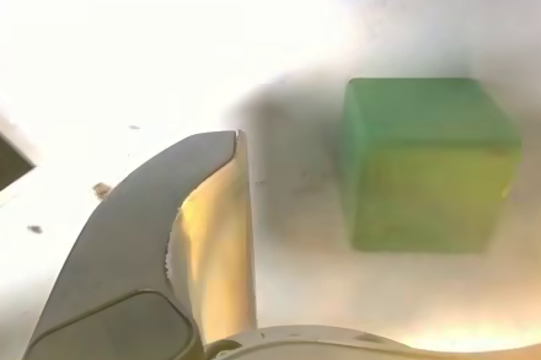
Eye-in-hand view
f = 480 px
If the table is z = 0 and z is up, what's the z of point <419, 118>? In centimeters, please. roughly 3.1 centimeters
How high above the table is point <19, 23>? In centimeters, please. roughly 0.0 centimeters
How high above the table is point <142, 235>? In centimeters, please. roughly 8.1 centimeters
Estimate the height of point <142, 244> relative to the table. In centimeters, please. roughly 8.4 centimeters
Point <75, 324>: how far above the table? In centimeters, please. roughly 10.0 centimeters
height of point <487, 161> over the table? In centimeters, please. roughly 4.5 centimeters
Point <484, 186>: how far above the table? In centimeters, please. roughly 4.5 centimeters
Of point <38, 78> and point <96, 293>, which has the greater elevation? point <96, 293>
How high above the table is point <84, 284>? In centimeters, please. roughly 9.2 centimeters
